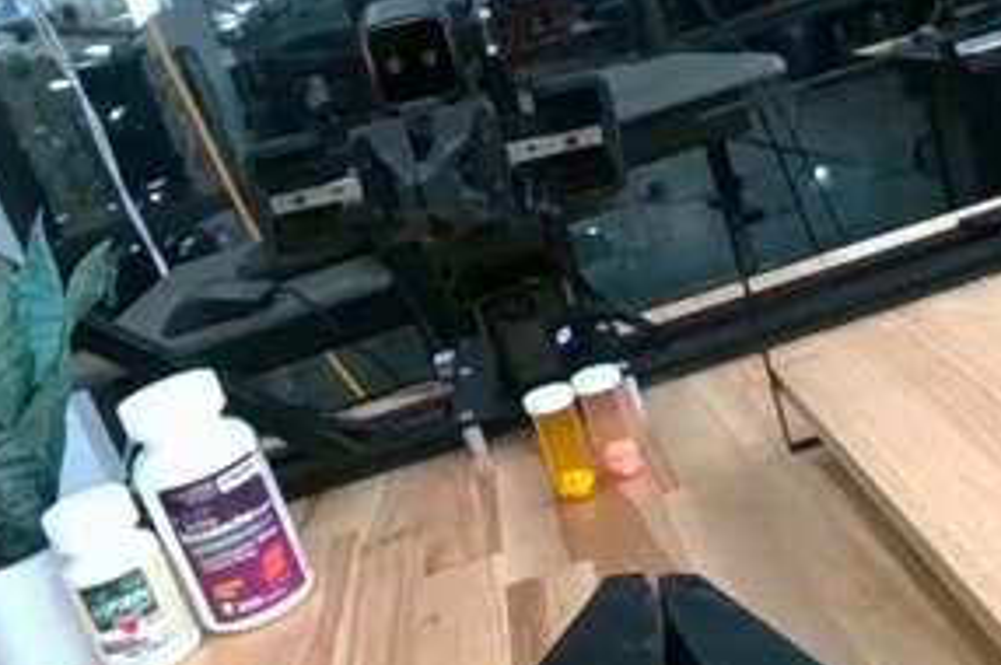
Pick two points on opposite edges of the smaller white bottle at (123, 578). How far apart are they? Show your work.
True size ≈ 4.7 cm
Endpoints: (77, 601), (165, 559)
Size in the image = √((165 − 77)² + (601 − 559)²) = 98 px
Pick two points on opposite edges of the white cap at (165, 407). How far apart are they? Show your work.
True size ≈ 5.1 cm
Endpoints: (124, 426), (220, 384)
Size in the image = √((220 − 124)² + (426 − 384)²) = 105 px
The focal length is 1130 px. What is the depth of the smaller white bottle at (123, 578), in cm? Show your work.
Distance = focal length × true size / size in the image = 1130 × 4.7 / 98 = 54.2 cm
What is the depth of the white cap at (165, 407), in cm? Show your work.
Distance = focal length × true size / size in the image = 1130 × 5.1 / 105 = 54.9 cm
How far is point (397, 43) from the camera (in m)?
0.550
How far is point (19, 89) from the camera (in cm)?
336.8
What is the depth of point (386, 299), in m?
1.108
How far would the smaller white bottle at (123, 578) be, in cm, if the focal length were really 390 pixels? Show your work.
Distance = focal length × true size / size in the image = 390 × 4.7 / 98 = 18.7 cm
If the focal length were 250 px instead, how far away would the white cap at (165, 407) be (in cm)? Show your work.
Distance = focal length × true size / size in the image = 250 × 5.1 / 105 = 12.1 cm
